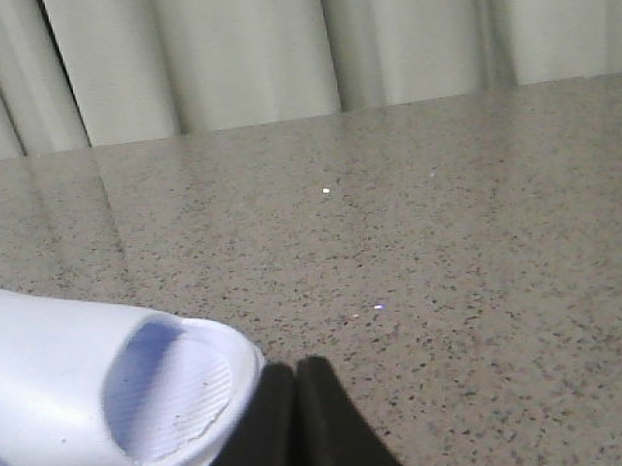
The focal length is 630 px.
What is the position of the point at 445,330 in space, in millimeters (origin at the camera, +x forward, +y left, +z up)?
(269, -57, -42)

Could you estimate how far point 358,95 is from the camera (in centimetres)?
62.4

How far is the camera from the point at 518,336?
0.845ft

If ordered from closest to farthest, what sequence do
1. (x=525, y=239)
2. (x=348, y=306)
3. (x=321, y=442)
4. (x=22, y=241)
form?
(x=321, y=442), (x=348, y=306), (x=525, y=239), (x=22, y=241)

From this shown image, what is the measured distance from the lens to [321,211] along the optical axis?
15.98 inches

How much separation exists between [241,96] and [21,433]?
481mm

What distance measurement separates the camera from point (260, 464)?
7.9 cm

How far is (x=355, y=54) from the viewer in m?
0.608

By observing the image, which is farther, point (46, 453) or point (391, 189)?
point (391, 189)

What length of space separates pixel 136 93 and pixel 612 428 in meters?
0.538

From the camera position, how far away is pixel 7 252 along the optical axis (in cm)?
42.8

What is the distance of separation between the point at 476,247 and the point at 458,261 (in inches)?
0.64

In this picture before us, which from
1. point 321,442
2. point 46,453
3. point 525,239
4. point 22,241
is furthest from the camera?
point 22,241

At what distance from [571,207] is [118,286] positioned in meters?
0.257

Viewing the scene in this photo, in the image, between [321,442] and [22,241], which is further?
[22,241]

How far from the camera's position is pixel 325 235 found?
371 mm

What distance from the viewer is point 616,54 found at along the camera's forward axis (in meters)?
0.583

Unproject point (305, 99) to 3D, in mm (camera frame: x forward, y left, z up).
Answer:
(617, 5, 131)

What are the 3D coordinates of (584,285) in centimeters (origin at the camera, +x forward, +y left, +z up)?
(28.3, -12.1, -2.3)

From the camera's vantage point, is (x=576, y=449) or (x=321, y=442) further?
(x=576, y=449)

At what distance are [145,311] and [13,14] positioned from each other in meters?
0.474

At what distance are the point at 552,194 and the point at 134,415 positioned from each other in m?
0.269

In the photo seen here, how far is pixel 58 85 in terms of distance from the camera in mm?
629
